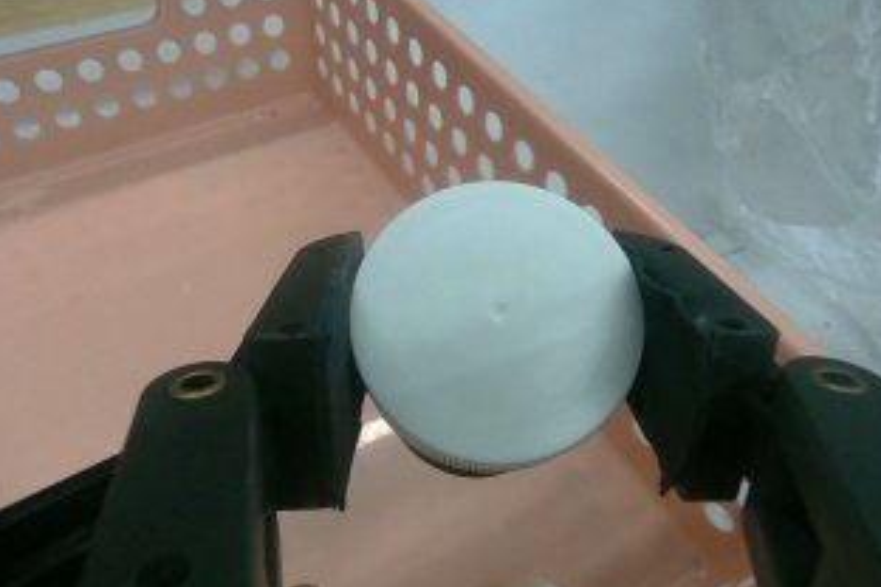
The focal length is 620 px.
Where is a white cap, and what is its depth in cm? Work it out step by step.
Pixel: (498, 331)
Edges: (368, 388), (626, 259)
Size in pixels = sqrt((626 - 368)^2 + (388 - 259)^2) = 288 px
Actual size ≈ 3.9 cm
Distance = focal length * actual size / size in pixels = 620 * 3.9 / 288 = 8.4 cm
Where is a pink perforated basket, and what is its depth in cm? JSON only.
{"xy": [103, 176], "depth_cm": 25.2}
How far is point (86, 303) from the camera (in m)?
0.218
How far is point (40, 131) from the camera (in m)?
0.238
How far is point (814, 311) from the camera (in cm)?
24.1
